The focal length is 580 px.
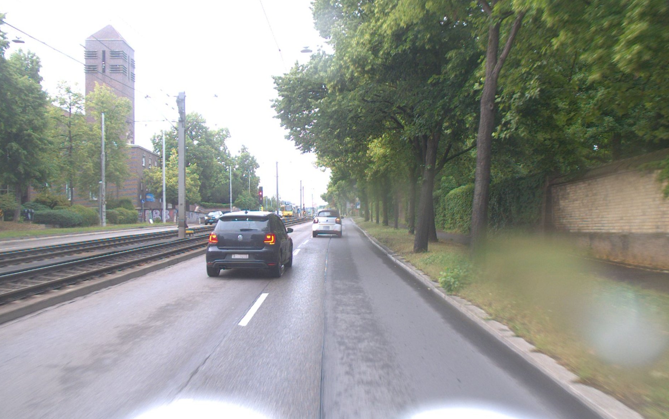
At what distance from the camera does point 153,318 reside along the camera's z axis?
8126 millimetres

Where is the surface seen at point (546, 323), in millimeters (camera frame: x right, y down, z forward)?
(2551, 1306, 6943)

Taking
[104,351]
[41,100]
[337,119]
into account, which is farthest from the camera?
[41,100]

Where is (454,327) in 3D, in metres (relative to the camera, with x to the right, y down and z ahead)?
(1.62, 1.51, 7.77)

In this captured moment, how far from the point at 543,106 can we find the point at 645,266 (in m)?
5.06

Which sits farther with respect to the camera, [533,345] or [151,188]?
[151,188]

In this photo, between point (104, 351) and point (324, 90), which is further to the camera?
point (324, 90)

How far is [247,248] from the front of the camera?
11.9 meters

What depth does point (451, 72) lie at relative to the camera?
16335mm

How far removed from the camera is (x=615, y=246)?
630 inches

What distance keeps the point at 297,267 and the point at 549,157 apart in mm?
9012

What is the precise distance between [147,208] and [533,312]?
7691cm

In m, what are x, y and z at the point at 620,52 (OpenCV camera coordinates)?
(4.08, -2.13, 8.20)

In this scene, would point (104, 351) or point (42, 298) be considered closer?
point (104, 351)

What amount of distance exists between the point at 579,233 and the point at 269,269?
36.0 feet

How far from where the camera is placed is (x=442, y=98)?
17328mm

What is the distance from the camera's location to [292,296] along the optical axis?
33.5 feet

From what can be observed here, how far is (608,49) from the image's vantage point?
845cm

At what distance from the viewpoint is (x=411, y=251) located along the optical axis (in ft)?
60.8

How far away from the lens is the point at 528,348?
6.33m

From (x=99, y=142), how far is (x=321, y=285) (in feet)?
160

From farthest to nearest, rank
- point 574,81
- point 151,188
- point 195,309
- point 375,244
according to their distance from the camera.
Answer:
1. point 151,188
2. point 375,244
3. point 574,81
4. point 195,309

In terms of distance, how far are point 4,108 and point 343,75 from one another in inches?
1204
